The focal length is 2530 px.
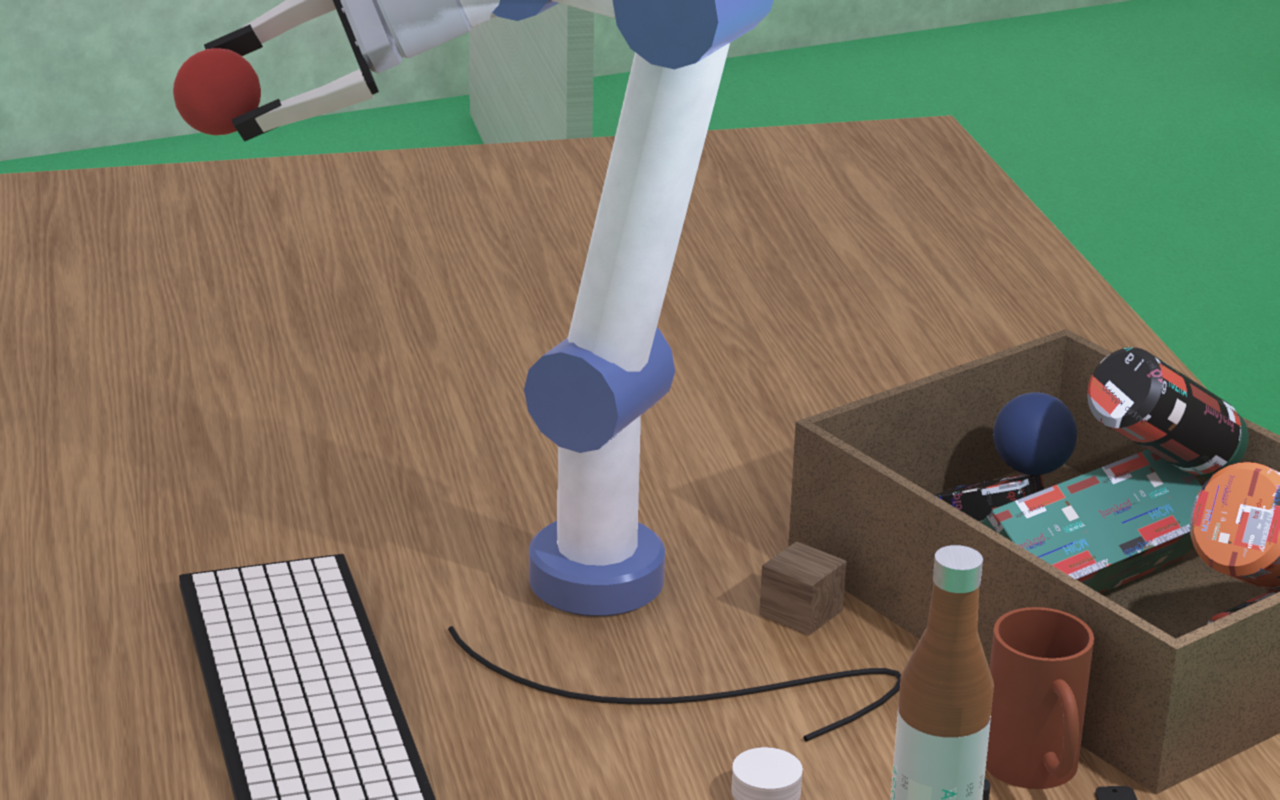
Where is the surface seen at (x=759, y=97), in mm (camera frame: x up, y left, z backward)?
(571, -226, -4780)

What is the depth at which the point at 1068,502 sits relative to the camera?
1.95m

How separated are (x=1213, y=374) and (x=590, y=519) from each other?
2.05m

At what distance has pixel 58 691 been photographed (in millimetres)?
1846

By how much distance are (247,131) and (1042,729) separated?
2.503 ft

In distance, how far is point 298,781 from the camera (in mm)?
1726

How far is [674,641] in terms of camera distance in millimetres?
1925

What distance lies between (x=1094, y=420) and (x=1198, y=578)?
0.606 feet

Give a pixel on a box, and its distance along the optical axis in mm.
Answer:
[1106, 521], 1948 mm

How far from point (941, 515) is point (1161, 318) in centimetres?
216.4

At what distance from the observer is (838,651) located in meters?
1.92

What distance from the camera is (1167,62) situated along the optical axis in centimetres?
500.9

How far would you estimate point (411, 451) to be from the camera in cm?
218.4

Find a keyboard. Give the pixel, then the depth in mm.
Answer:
(300,684), 1836 mm

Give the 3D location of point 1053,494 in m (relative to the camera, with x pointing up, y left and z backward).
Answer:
(-0.073, -0.318, -1.944)

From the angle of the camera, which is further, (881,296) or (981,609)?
(881,296)

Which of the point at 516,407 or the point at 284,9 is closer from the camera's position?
the point at 284,9

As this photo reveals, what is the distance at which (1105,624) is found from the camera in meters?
1.76

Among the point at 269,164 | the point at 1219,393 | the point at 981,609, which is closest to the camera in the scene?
the point at 981,609
